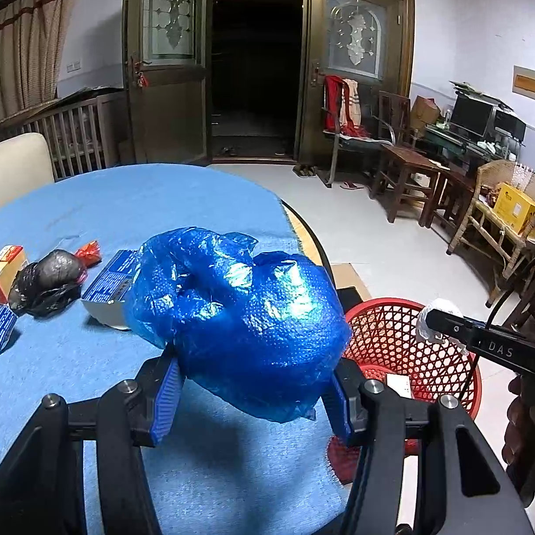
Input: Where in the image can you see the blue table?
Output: (x=29, y=382)
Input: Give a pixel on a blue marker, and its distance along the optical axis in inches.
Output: I don't see the blue marker anywhere in the frame.
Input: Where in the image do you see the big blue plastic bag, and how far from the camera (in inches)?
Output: (x=244, y=320), 3.3 in
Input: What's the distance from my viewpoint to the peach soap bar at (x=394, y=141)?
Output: I don't see any peach soap bar in this image.
